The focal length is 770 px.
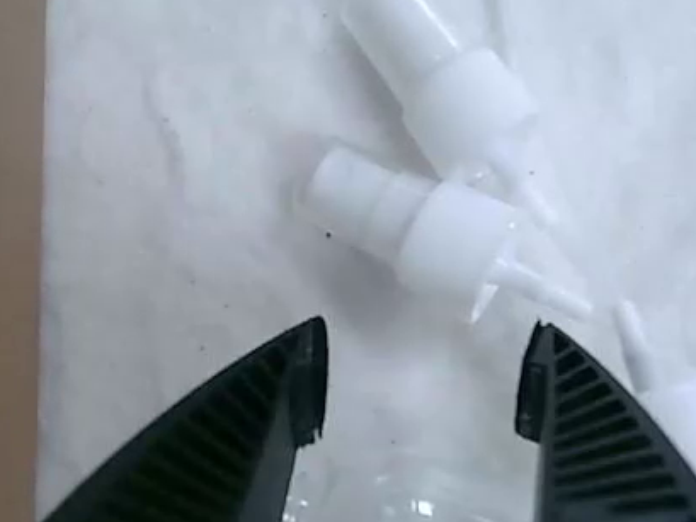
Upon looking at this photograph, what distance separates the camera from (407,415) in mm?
166

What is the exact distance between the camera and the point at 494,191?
0.539 feet

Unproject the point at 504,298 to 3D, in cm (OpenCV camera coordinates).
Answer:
(3.4, 0.8, 16.7)

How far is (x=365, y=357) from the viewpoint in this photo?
0.17 m

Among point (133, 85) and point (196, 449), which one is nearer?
point (196, 449)

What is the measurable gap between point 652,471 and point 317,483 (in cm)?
8.1

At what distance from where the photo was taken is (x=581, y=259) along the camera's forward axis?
0.553 feet

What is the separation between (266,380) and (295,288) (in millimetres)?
49

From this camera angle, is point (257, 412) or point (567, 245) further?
point (567, 245)

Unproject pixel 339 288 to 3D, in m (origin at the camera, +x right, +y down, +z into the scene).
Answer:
(-0.002, 0.006, 0.168)

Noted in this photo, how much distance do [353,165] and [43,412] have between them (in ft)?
0.27

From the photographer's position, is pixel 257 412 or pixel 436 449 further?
pixel 436 449

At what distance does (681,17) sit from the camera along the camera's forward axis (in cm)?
17.7

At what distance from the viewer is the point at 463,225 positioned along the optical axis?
145mm

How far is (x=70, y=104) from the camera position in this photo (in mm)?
171

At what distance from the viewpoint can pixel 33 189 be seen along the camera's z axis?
0.517 ft

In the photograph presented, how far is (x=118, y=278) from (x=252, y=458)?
77mm

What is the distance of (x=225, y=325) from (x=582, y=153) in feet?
0.29

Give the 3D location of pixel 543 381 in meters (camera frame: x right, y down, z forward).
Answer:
(0.033, 0.020, 0.128)

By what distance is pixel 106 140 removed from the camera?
0.17 m
